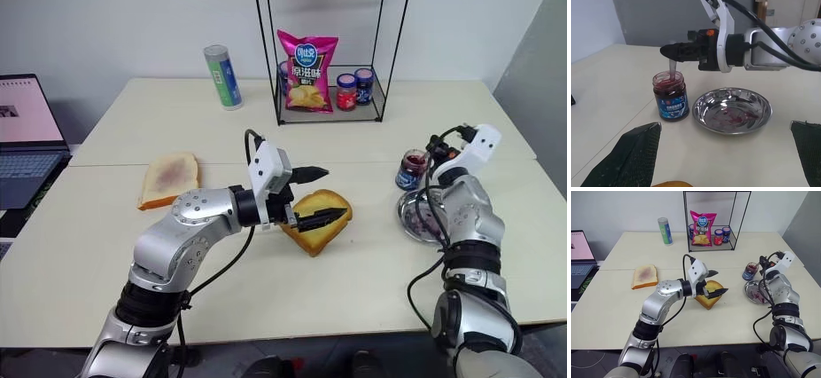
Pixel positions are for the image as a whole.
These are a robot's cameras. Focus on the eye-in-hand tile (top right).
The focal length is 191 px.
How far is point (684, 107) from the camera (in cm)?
33.9
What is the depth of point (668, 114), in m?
0.333
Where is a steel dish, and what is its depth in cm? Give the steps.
Pixel: (733, 111)
Edge pixels: (692, 111), (772, 111)
Apparent span = 772 - 692 = 80 px
Real span ~ 13.7 cm
Distance = focal length * real span / apparent span = 191 * 13.7 / 80 = 32.7 cm
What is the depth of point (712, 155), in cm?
27.9
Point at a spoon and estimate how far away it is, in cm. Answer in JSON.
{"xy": [673, 69], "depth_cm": 32.1}
